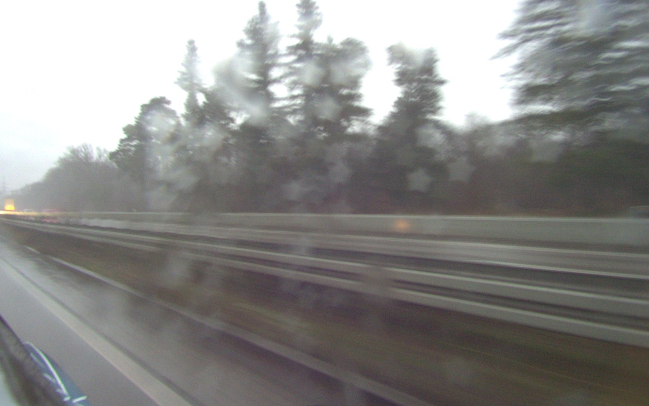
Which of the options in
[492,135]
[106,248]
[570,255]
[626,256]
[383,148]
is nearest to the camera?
[626,256]

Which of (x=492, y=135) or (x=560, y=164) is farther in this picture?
(x=492, y=135)

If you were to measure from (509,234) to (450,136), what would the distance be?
107ft

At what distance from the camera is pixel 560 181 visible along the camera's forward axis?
2272 cm

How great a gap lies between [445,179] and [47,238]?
30.5 metres

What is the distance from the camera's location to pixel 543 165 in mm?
23971

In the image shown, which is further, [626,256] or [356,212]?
[356,212]

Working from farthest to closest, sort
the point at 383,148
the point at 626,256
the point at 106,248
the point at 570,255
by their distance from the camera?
the point at 383,148
the point at 106,248
the point at 570,255
the point at 626,256

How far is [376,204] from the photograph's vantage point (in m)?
3.80

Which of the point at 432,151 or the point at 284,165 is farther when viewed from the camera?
the point at 284,165

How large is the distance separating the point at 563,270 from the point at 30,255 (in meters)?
14.5

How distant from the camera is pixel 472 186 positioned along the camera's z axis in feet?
103

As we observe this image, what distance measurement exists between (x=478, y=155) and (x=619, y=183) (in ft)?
34.5

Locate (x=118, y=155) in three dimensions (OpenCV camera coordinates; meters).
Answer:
(-42.95, -9.58, 71.92)

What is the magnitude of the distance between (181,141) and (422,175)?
44.1m

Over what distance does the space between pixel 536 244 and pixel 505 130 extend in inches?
1106

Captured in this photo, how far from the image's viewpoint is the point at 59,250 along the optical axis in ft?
33.1

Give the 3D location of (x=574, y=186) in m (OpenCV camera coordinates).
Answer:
(18.04, -1.03, 23.87)

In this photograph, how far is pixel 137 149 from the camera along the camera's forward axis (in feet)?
240

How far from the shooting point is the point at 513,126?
26.2 metres

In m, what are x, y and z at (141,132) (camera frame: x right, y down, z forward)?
(-34.68, -13.14, 65.86)

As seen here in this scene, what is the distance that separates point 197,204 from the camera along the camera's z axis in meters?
62.0

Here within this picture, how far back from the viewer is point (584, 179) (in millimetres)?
22061
